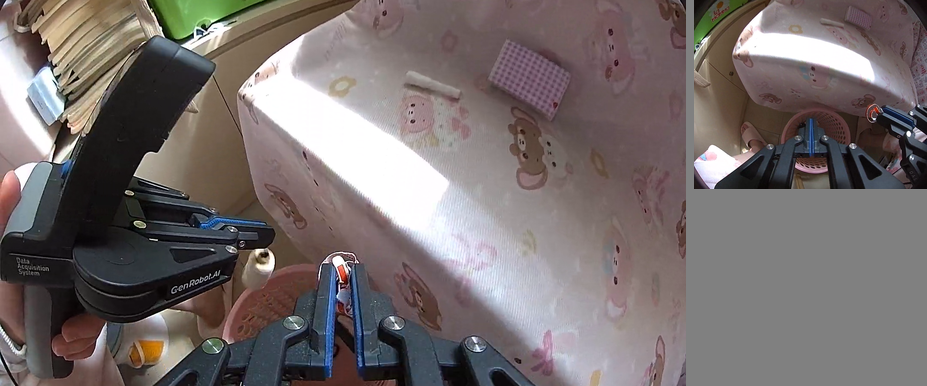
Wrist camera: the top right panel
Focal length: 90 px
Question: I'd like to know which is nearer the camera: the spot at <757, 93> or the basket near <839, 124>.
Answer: It's the spot at <757, 93>.

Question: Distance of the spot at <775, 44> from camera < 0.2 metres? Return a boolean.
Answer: True

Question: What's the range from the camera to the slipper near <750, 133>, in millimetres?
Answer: The slipper near <750, 133> sits about 368 millimetres away.

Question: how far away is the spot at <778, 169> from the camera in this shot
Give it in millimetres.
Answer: The camera is 42 millimetres from the spot at <778, 169>.

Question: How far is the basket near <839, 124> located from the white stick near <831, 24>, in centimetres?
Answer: About 33.0 centimetres apart.

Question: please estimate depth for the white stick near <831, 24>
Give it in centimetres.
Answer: Around 13.7 centimetres.

